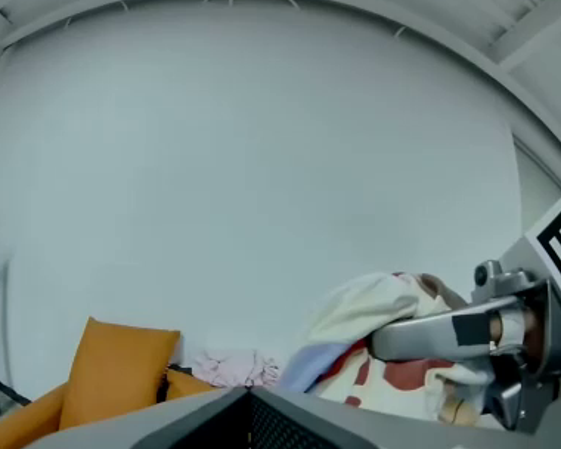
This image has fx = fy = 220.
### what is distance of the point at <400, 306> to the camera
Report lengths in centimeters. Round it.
14 cm

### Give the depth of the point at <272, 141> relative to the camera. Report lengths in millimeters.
954 mm

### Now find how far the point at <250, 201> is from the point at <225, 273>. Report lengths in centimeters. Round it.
30 cm

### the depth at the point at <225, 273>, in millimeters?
825 mm

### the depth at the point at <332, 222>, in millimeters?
895 mm

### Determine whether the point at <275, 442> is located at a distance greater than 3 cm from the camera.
yes

